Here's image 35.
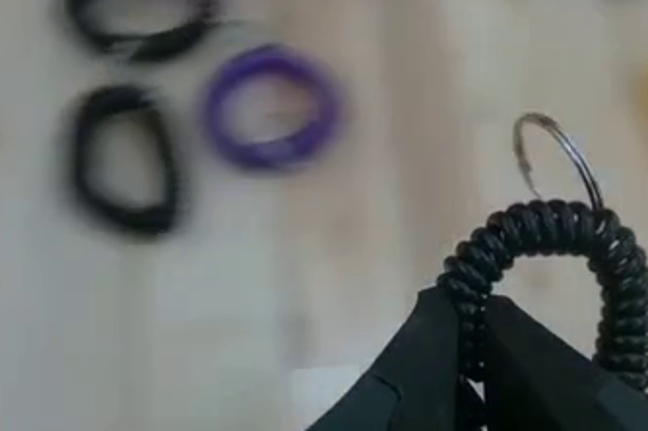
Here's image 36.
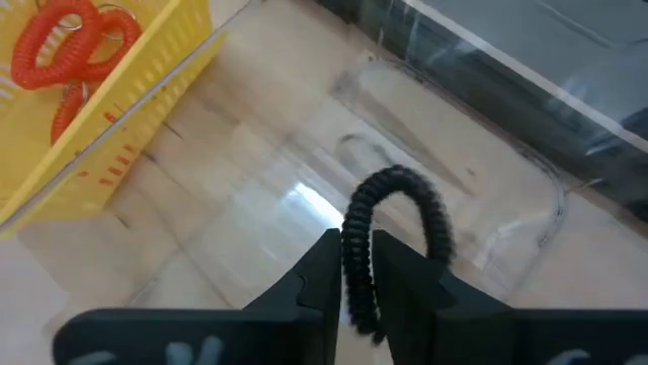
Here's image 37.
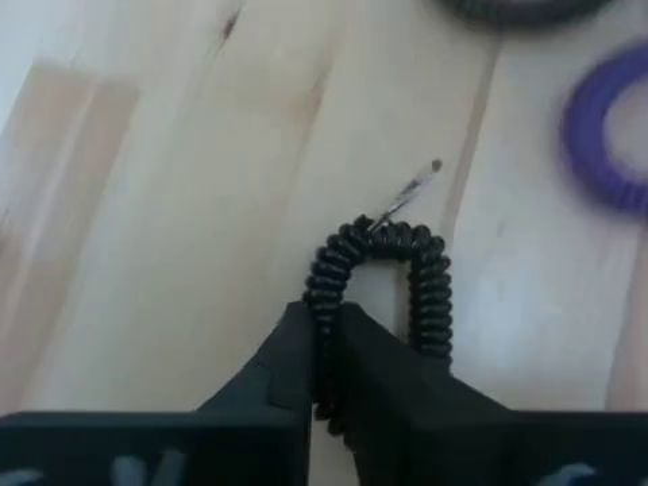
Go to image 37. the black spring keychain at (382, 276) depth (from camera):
109 mm
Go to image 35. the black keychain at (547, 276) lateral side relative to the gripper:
Right
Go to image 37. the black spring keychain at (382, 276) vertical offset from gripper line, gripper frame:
Up: 11 mm
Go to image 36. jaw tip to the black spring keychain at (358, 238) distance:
12 mm
